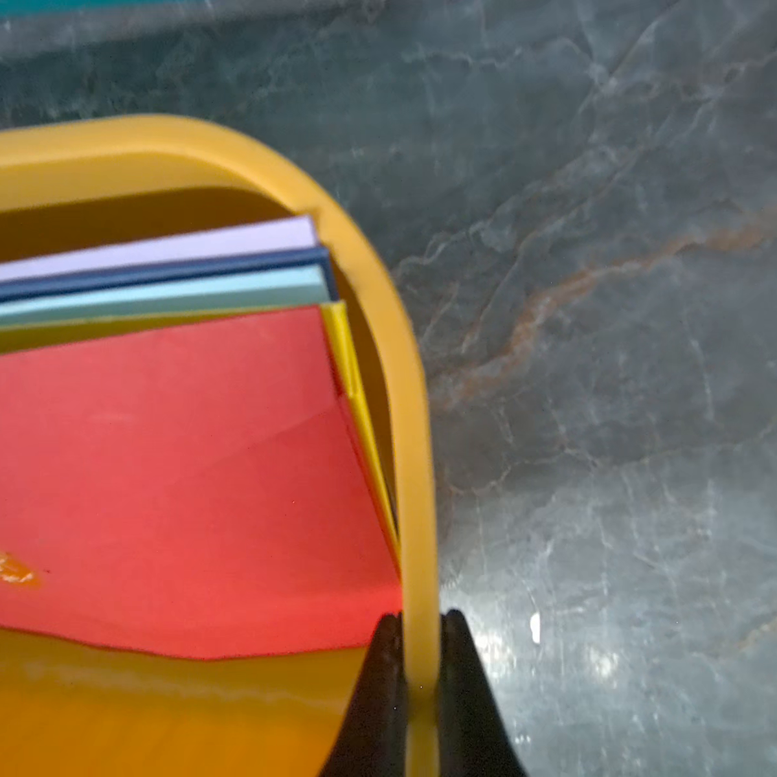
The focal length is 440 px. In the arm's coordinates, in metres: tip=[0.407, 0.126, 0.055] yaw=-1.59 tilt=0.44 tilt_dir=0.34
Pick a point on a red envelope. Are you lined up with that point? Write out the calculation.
Red envelope: pixel (119, 492)
Where the gripper would land: (447, 547)
Error right in the image ≈ -0.070 m
Error up in the image ≈ 0.028 m
Image right, in the arm's axes = (cos(yaw), sin(yaw)) = (cos(-1.59), sin(-1.59)) = (-0.019, -1.000)
Image up, in the arm's axes = (-sin(yaw), cos(yaw)) = (1.000, -0.019)
Move = error right × image right + error up × image up = -0.070 × (-0.019, -1.000) + 0.028 × (1.000, -0.019) = (0.029, 0.069) m
Goal = tip + move = (0.407, 0.126) + (0.029, 0.069) = (0.436, 0.195) m
Distance to move = √(0.029² + 0.069²) = 0.075 m
Lined up (within 0.02 m)? 0.075 ≥ 0.02, so no
